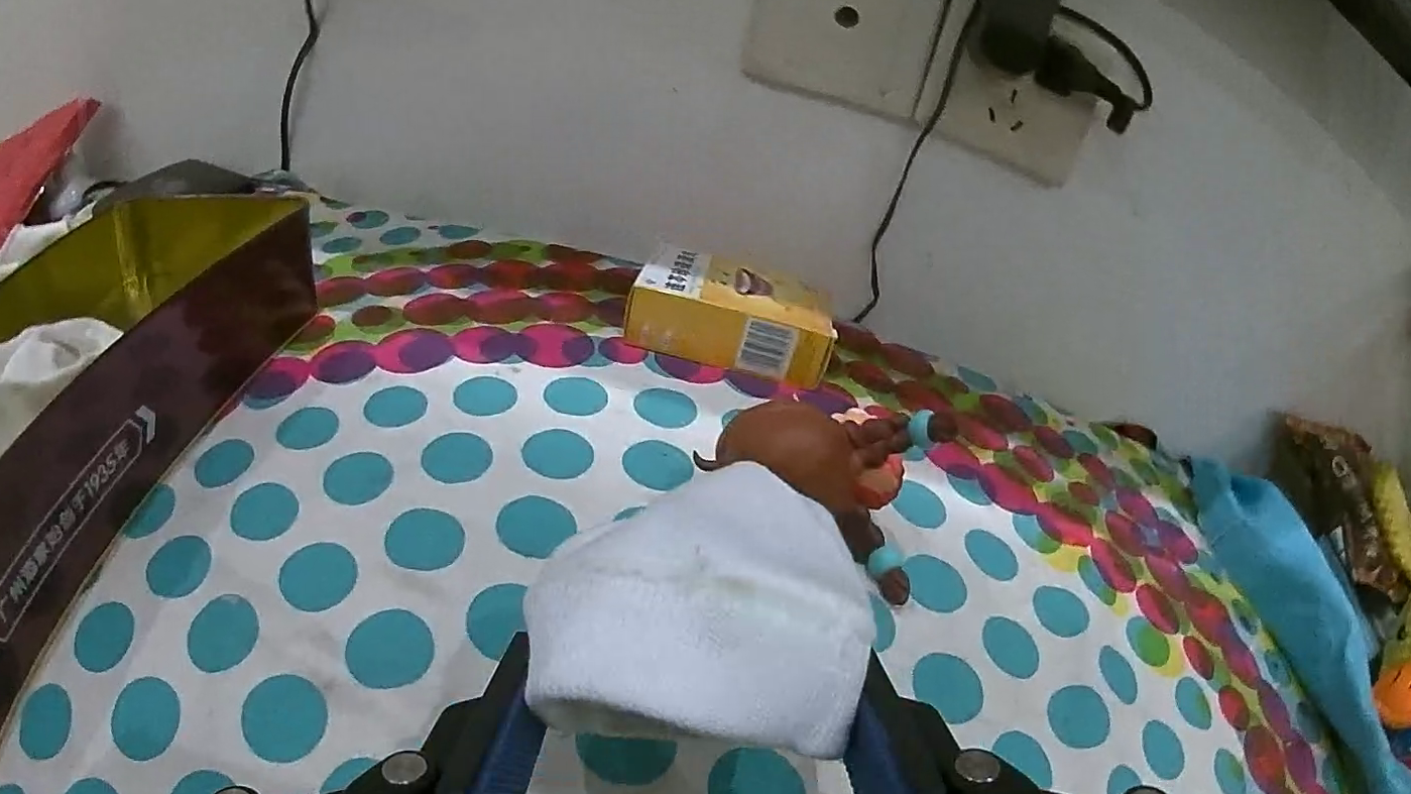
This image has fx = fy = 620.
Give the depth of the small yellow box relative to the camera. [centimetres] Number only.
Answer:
24.5
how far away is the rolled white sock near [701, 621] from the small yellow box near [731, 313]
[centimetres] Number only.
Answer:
18.0
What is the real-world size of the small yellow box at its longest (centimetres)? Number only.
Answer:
8.5
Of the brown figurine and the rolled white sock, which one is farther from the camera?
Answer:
brown figurine
